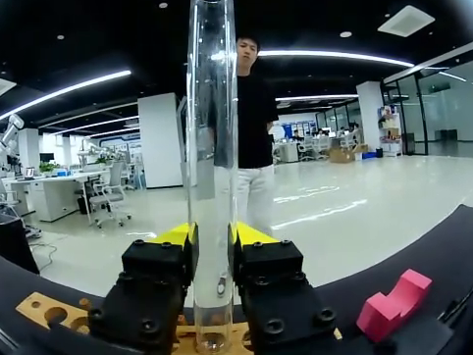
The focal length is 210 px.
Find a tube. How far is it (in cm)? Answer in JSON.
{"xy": [210, 121], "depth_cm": 8.6}
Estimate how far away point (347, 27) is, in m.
2.806
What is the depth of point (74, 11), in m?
1.687
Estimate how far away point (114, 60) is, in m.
3.043
